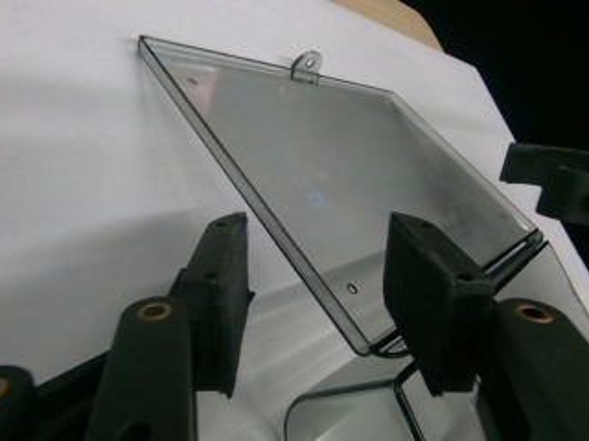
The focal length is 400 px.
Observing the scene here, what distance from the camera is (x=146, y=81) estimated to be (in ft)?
0.438

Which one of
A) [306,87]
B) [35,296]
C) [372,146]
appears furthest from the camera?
[372,146]

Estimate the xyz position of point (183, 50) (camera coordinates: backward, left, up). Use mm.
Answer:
(-152, 43, 65)

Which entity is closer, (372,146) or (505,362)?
(505,362)

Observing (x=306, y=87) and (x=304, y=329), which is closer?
(x=304, y=329)

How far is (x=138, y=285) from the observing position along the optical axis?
104 millimetres

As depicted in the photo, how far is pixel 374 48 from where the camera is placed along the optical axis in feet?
0.961

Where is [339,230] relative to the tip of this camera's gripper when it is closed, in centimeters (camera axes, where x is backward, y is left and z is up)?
(-5.5, -1.2, 0.3)

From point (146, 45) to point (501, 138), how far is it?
0.410 m

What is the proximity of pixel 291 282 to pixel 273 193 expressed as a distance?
0.034 m

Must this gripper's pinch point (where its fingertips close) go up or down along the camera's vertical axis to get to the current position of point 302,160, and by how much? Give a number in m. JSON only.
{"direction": "up", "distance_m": 0.033}

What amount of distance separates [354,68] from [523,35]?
1.016 metres

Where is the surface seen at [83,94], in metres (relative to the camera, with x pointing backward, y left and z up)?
(-0.115, 0.062, 0.037)

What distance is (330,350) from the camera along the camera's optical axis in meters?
0.141

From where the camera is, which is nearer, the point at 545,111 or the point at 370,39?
the point at 370,39

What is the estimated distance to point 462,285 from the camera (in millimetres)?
68

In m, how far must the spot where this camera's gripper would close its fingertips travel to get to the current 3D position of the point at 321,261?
0.039

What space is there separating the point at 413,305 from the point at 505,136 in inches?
17.26

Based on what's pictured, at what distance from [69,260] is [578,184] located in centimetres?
20.0

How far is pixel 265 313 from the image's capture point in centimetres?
12.8

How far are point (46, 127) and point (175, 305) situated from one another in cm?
7.4

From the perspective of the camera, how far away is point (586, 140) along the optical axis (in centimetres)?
98.6

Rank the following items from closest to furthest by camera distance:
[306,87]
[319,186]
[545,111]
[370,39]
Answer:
1. [319,186]
2. [306,87]
3. [370,39]
4. [545,111]

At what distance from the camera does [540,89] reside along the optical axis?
1021 mm

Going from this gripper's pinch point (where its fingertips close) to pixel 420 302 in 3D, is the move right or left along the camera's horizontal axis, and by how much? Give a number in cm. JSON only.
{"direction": "right", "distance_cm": 1.9}

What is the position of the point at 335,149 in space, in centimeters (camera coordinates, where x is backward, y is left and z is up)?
(-19.5, -2.0, 3.4)

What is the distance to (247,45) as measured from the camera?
7.24 inches
